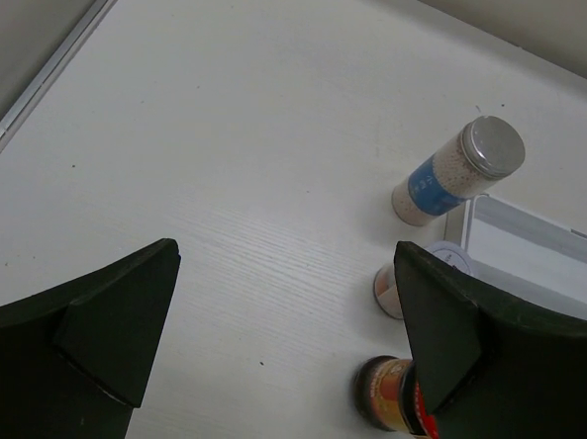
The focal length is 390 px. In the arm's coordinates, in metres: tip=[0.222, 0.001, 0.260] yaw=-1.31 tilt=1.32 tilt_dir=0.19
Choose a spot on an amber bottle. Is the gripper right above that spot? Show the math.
Amber bottle: at (385, 392)
Where the gripper would land: (220, 327)
Error right in the picture ≈ 0.128 m
Error up in the picture ≈ -0.054 m
Picture right, in the arm's axes = (cos(yaw), sin(yaw)) = (cos(-1.31), sin(-1.31)) = (0.258, -0.966)
Picture up, in the arm's axes = (-sin(yaw), cos(yaw)) = (0.966, 0.258)
Move = error right × picture right + error up × picture up = 0.128 × (0.258, -0.966) + (-0.054) × (0.966, 0.258) = (-0.019, -0.138) m
Target = tip + move = (0.222, 0.001) + (-0.019, -0.138) = (0.203, -0.137) m
Length of the move = √((-0.019)² + (-0.138)²) = 0.139 m
Lined up (within 0.02 m)? 0.139 ≥ 0.02, so no
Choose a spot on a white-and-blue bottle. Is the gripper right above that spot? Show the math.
White-and-blue bottle: at (454, 174)
Where the gripper would land: (220, 327)
Error right in the picture ≈ 0.192 m
Error up in the picture ≈ 0.131 m
Picture right, in the arm's axes = (cos(yaw), sin(yaw)) = (cos(-1.31), sin(-1.31)) = (0.258, -0.966)
Picture up, in the arm's axes = (-sin(yaw), cos(yaw)) = (0.966, 0.258)
Move = error right × picture right + error up × picture up = 0.192 × (0.258, -0.966) + 0.131 × (0.966, 0.258) = (0.176, -0.152) m
Target = tip + move = (0.222, 0.001) + (0.176, -0.152) = (0.398, -0.151) m
Length of the move = √(0.176² + (-0.152)²) = 0.233 m
Lined up (within 0.02 m)? 0.233 ≥ 0.02, so no
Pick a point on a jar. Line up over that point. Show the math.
Jar: at (388, 291)
Where the gripper would land: (220, 327)
Error right in the picture ≈ 0.159 m
Error up in the picture ≈ 0.037 m
Picture right, in the arm's axes = (cos(yaw), sin(yaw)) = (cos(-1.31), sin(-1.31)) = (0.258, -0.966)
Picture up, in the arm's axes = (-sin(yaw), cos(yaw)) = (0.966, 0.258)
Move = error right × picture right + error up × picture up = 0.159 × (0.258, -0.966) + 0.037 × (0.966, 0.258) = (0.077, -0.144) m
Target = tip + move = (0.222, 0.001) + (0.077, -0.144) = (0.299, -0.143) m
Length of the move = √(0.077² + (-0.144)²) = 0.163 m
Lined up already (within 0.02 m)? 0.163 ≥ 0.02, so no
